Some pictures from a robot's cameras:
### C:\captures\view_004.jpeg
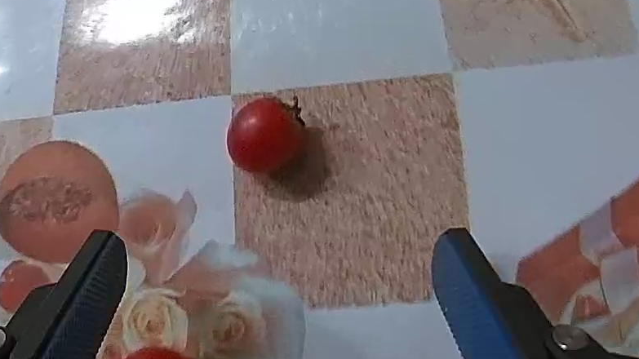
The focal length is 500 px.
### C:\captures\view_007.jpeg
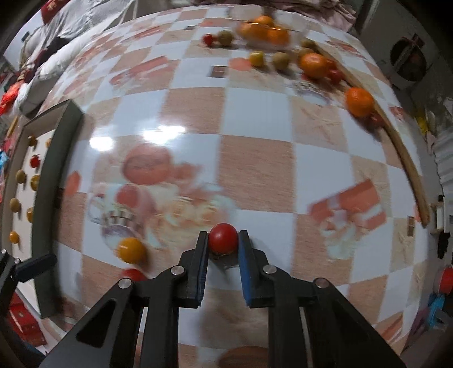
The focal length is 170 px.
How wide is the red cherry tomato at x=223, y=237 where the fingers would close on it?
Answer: Around 2.0 centimeters across.
